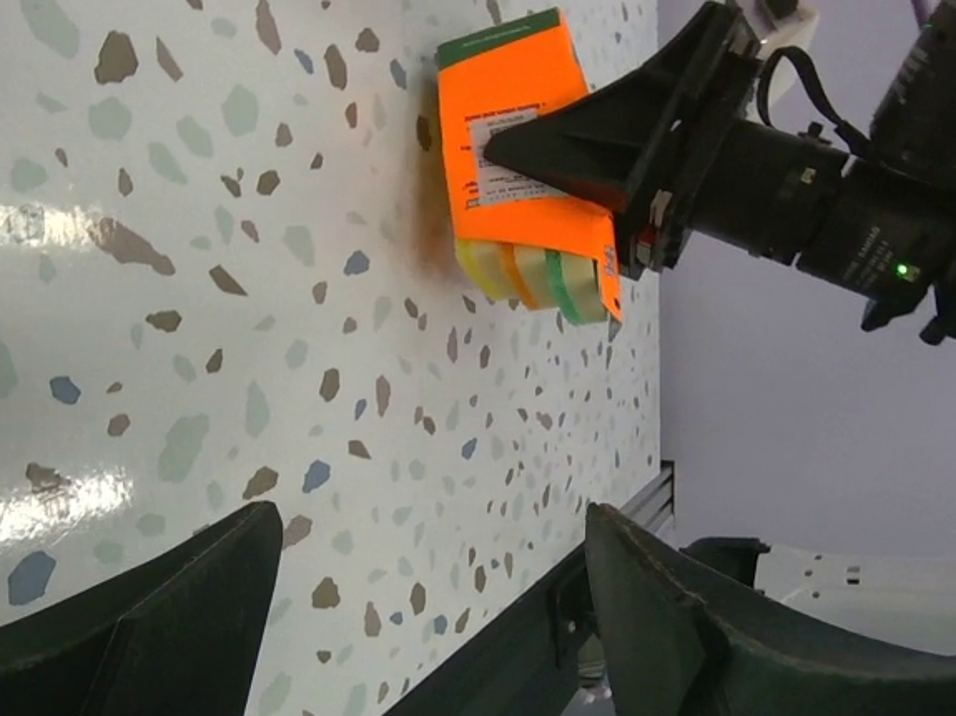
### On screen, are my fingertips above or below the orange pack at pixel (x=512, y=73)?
Below

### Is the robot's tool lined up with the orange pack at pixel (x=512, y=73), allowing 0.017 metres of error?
No

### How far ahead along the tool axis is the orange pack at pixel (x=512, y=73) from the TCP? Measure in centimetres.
~26.1 centimetres

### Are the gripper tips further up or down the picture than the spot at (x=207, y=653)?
Up

